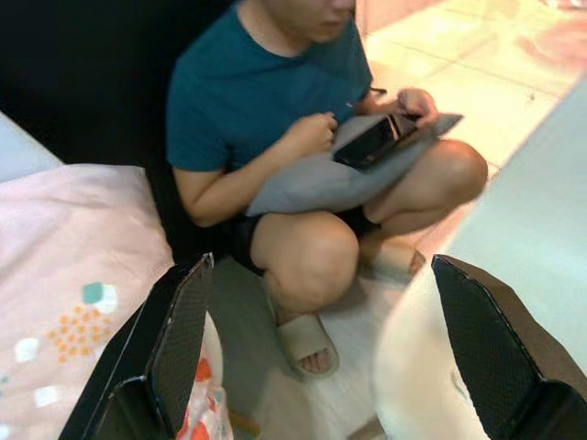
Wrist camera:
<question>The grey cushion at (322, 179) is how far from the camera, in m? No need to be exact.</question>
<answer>0.56m.</answer>
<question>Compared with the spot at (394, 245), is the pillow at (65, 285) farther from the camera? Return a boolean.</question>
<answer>False</answer>
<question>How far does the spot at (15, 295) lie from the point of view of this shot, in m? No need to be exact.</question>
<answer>0.39m.</answer>
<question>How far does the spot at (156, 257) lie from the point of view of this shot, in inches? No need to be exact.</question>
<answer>19in.</answer>
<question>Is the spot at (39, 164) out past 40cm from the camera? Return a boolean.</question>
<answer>True</answer>
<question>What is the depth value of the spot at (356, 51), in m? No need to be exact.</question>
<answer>0.74m.</answer>
